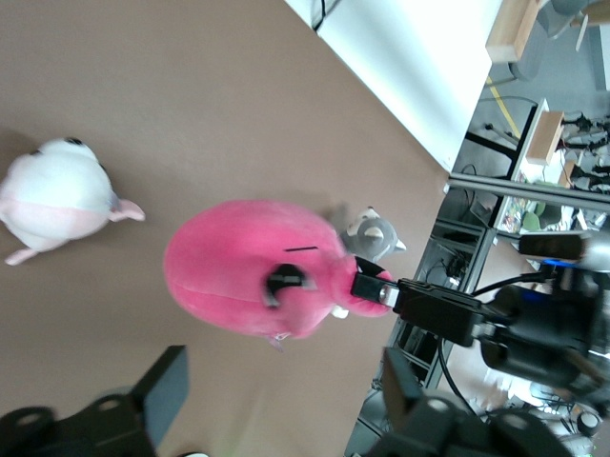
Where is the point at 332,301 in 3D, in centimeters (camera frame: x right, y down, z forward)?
(2.5, 7.0, 37.7)

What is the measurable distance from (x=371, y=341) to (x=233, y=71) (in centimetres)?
90.6

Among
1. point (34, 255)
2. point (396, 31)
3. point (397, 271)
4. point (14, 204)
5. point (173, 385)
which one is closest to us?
point (173, 385)

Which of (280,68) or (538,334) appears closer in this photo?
(538,334)

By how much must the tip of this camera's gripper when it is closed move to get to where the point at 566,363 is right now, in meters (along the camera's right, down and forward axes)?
(0.221, 0.045, 0.134)

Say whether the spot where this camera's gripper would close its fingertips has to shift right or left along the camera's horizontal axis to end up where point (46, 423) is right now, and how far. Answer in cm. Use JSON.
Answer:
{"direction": "left", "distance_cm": 6.2}

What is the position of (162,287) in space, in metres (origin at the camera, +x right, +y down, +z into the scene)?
(-0.256, 0.096, 0.648)

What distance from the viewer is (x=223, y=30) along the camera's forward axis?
0.611 m

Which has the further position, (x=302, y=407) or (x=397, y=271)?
(x=397, y=271)

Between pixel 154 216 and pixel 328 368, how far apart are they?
697 mm

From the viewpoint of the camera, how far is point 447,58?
42.57 inches

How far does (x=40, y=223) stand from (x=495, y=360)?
453 mm

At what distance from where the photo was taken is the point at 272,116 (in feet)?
2.353

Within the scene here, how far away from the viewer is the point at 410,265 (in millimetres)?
1246

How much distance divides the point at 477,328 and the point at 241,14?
60.8 cm

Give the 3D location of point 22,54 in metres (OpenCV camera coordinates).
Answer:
(-0.348, -0.217, 0.448)

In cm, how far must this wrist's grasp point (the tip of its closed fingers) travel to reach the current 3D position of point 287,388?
86.7

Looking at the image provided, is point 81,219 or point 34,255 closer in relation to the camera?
point 81,219

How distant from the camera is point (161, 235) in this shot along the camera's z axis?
623mm

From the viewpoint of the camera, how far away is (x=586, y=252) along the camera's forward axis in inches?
11.86

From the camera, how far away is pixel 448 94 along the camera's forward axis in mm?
1132

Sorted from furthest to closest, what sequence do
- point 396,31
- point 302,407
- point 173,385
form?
point 302,407
point 396,31
point 173,385

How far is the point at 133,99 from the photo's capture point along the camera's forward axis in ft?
1.781

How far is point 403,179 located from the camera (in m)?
1.083

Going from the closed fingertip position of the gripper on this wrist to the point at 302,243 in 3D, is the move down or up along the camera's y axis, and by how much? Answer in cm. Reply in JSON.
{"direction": "up", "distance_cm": 5.2}

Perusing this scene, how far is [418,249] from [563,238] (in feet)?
3.121

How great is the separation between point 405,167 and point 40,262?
89.7 centimetres
